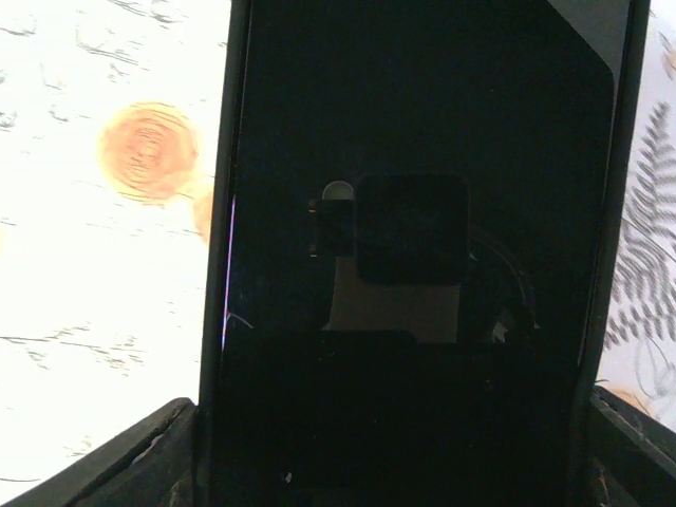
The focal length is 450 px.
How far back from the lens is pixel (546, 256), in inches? About 3 in.
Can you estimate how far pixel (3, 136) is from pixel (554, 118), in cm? Around 19 cm, point to point.
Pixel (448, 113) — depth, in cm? Roughly 8 cm.
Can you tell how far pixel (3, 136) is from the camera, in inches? 7 in.
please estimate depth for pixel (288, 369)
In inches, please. 3 in, roughly.
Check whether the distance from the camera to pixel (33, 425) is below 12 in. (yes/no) Yes
